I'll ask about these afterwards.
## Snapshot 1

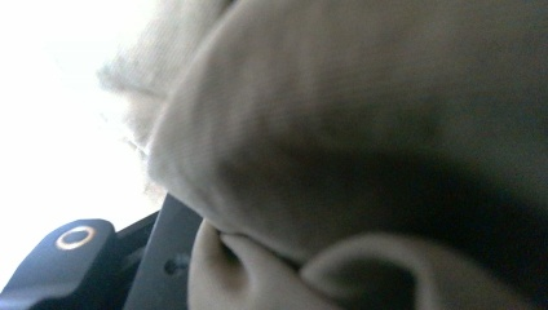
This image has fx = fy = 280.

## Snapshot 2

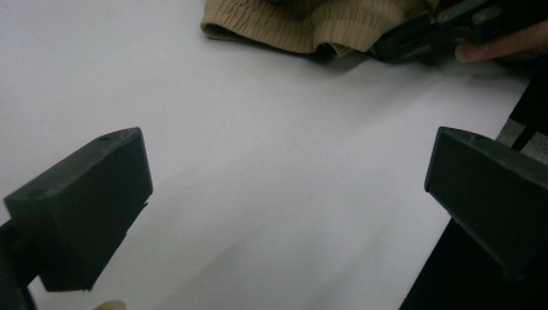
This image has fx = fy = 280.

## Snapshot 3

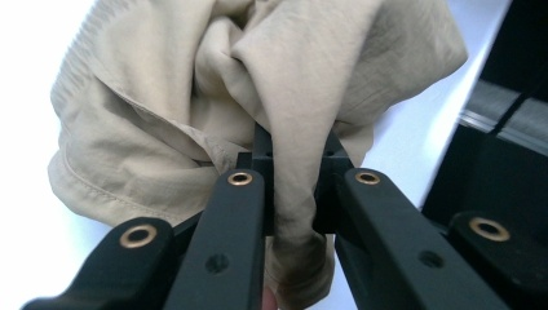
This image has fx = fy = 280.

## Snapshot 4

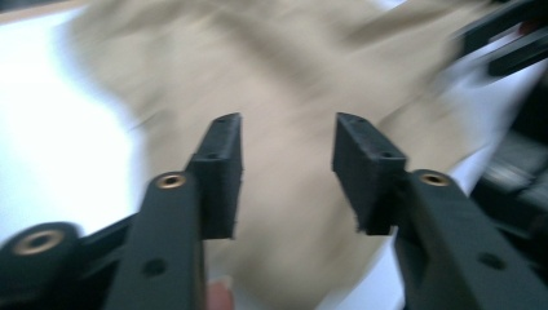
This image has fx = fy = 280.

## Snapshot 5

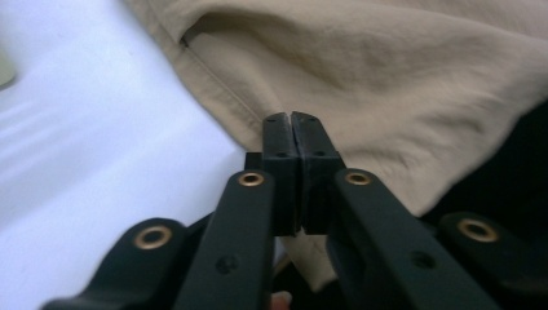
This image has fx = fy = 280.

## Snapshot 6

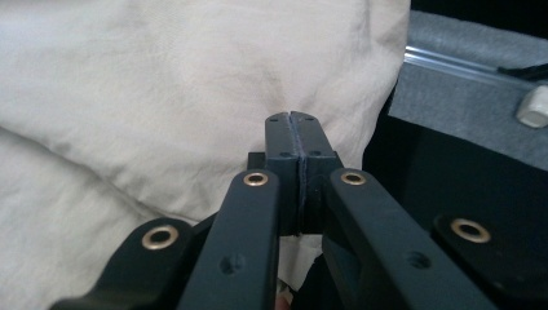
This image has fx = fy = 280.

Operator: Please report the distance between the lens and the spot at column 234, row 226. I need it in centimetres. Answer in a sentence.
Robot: The z-distance from the camera to the spot at column 234, row 226 is 6.2 cm.
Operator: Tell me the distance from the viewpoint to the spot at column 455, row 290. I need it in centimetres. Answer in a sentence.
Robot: As far as I can tell, the spot at column 455, row 290 is 4.7 cm from the camera.
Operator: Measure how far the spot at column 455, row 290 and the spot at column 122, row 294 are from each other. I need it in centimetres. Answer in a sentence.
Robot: The distance separating the spot at column 455, row 290 and the spot at column 122, row 294 is roughly 5.6 cm.
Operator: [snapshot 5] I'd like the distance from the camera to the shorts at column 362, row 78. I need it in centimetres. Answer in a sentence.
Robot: The distance from the camera to the shorts at column 362, row 78 comes out to 12.9 cm.
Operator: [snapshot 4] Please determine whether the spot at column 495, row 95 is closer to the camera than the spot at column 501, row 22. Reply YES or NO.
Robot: NO
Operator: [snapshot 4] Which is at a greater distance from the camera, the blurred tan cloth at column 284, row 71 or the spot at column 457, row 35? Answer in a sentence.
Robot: From the camera's viewpoint, the farther of the blurred tan cloth at column 284, row 71 and the spot at column 457, row 35 is the blurred tan cloth at column 284, row 71.
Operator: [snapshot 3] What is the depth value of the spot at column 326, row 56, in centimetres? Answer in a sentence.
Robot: The camera sees the spot at column 326, row 56 at a depth of 8.8 cm.
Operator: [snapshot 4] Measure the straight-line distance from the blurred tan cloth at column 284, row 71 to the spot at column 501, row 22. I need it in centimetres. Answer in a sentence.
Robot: The vector from the blurred tan cloth at column 284, row 71 to the spot at column 501, row 22 has a length of 18.9 cm.
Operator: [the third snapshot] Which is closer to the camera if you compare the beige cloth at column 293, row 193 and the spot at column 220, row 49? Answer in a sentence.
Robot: Looking at the beige cloth at column 293, row 193 and the spot at column 220, row 49, what sits nearer the lens is the beige cloth at column 293, row 193.
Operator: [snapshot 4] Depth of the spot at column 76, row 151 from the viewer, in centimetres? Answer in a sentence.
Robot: Relative to the camera, the spot at column 76, row 151 sits at a depth of 20.9 cm.
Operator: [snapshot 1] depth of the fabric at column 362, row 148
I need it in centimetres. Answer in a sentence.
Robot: Looking through the camera, the fabric at column 362, row 148 is about 5.4 cm away.
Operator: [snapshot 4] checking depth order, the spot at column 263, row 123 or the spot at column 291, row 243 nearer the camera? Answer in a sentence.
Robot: Of the spot at column 263, row 123 and the spot at column 291, row 243, the camera is closer to the spot at column 291, row 243.
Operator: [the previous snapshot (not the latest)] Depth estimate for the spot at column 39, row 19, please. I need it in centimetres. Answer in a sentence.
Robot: The picture puts the spot at column 39, row 19 at a depth of 13.8 cm.
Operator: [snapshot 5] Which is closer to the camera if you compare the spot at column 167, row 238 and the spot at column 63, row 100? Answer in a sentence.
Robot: Between the spot at column 167, row 238 and the spot at column 63, row 100, the one more in the foreground is the spot at column 167, row 238.
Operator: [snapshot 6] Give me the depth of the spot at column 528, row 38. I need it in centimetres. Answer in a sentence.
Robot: The camera sees the spot at column 528, row 38 at a depth of 107.3 cm.
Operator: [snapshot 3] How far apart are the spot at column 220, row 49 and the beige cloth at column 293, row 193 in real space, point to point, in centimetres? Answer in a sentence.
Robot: Going straight from the spot at column 220, row 49 to the beige cloth at column 293, row 193 covers 6.4 cm.
